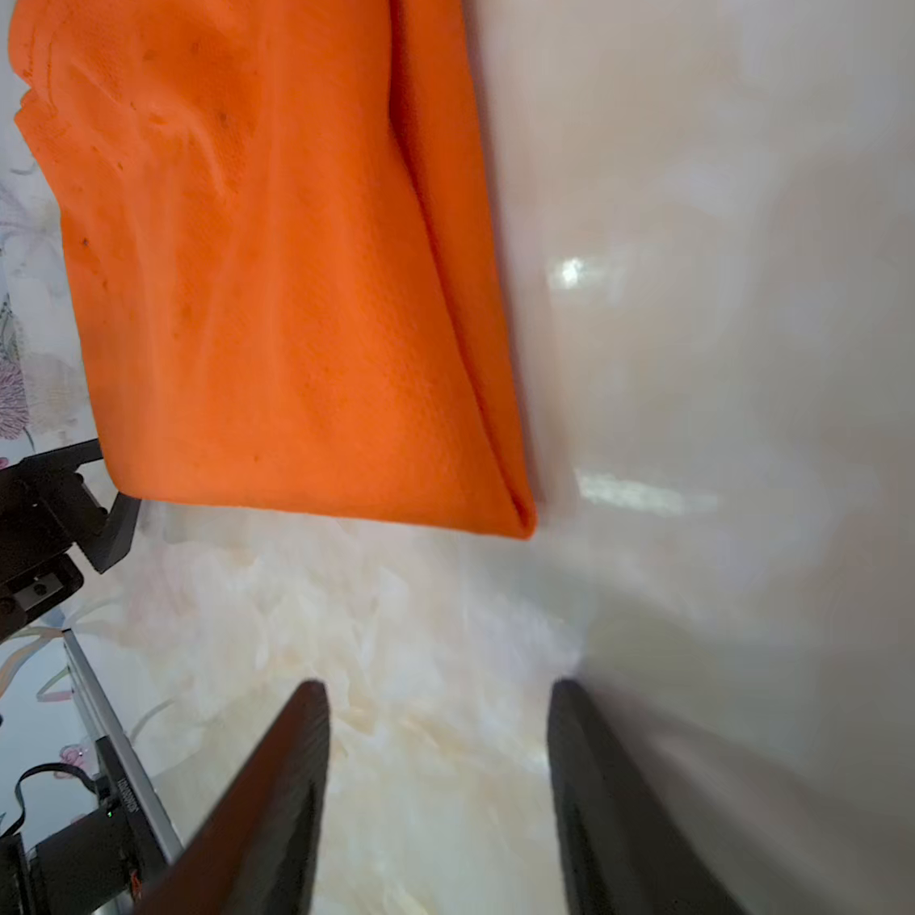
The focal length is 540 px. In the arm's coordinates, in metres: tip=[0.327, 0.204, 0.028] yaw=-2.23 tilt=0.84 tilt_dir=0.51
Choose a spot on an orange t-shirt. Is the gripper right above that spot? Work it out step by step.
Orange t-shirt: pixel (287, 283)
Going straight down, the gripper lands at: (513, 678)
Gap right in the image ≈ -0.040 m
Gap up in the image ≈ 0.071 m
Image right, in the arm's axes = (cos(yaw), sin(yaw)) = (cos(-2.23), sin(-2.23)) = (-0.612, -0.790)
Image up, in the arm's axes = (-sin(yaw), cos(yaw)) = (0.790, -0.612)
Move = gap right × image right + gap up × image up = -0.040 × (-0.612, -0.790) + 0.071 × (0.790, -0.612) = (0.081, -0.012) m
Goal = tip + move = (0.327, 0.204) + (0.081, -0.012) = (0.408, 0.192) m
Length of the move = √(0.081² + (-0.012)²) = 0.082 m
Lined up (within 0.02 m)? 0.082 ≥ 0.02, so no
